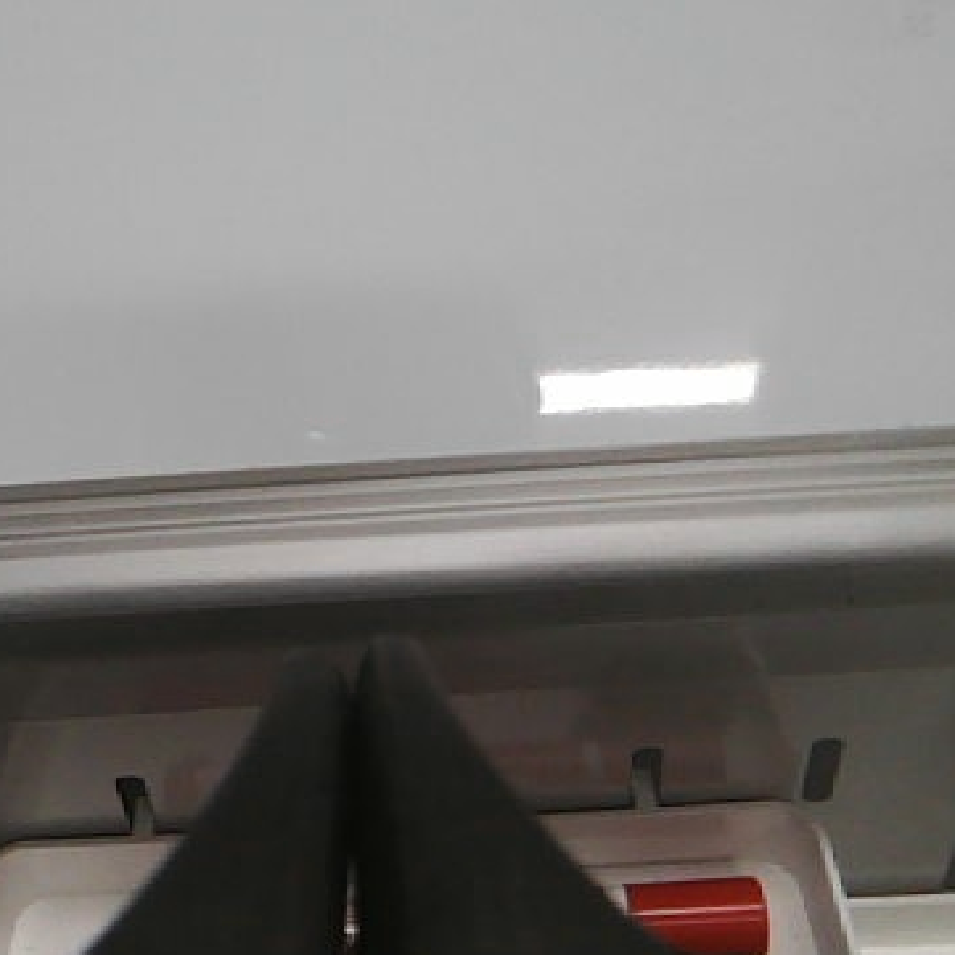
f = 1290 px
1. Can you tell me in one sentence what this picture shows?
A dark two-fingered gripper points toward the bottom edge of a shiny whiteboard-like panel with a metal frame, above a pale tray holding something with a red cylindrical end.
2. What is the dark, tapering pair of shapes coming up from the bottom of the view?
The gripper's fingers
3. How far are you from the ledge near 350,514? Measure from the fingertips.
3.3 inches
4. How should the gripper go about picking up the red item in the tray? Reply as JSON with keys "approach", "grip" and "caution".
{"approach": "move over the tray and line the fingers up across the red cylinder", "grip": "close gently on its long sides, since it is smooth and round", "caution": "avoid hitting the raised rim of the tray"}
